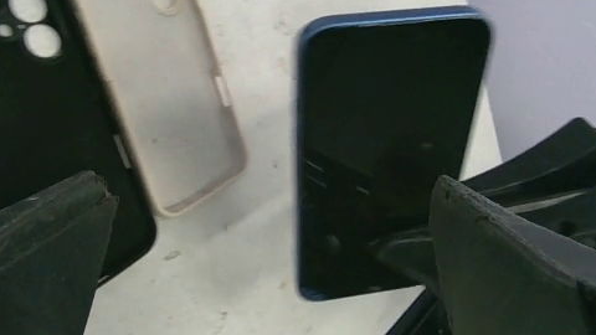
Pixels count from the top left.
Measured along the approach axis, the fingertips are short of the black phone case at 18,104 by 7.8 centimetres.
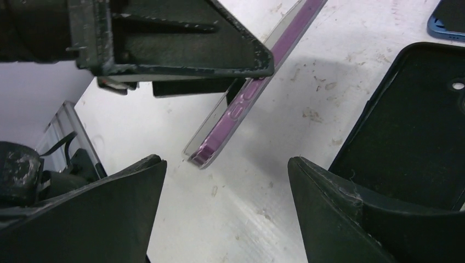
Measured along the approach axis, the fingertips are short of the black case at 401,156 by 1.2 centimetres.
